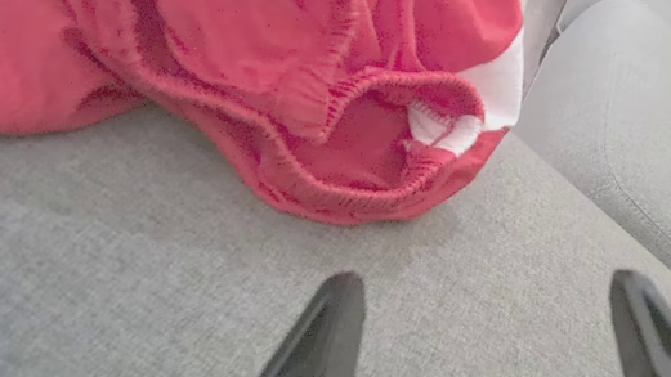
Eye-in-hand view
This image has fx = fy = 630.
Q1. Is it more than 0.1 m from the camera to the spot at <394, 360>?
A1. Yes

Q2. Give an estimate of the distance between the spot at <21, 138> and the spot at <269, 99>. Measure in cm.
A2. Approx. 7.0 cm

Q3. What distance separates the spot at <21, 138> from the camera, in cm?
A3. Approx. 20.4 cm

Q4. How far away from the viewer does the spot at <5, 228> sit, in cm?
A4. Approx. 18.3 cm

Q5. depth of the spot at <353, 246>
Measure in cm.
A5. Approx. 23.9 cm

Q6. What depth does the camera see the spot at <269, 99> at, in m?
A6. Approx. 0.205 m

